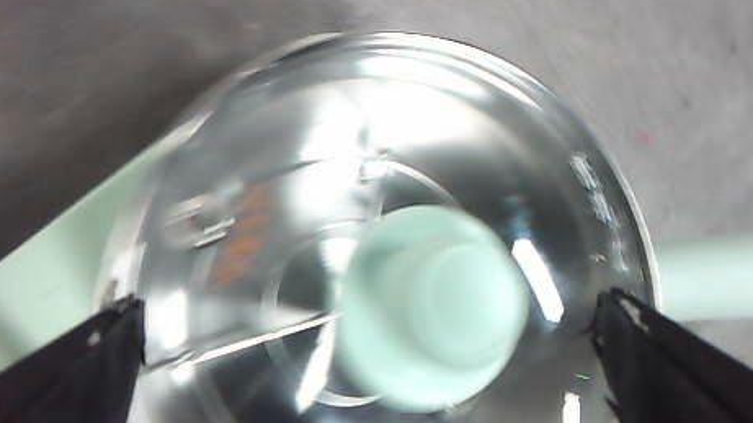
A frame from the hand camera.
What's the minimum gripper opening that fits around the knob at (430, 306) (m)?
0.04 m
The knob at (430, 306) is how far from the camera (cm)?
16 cm
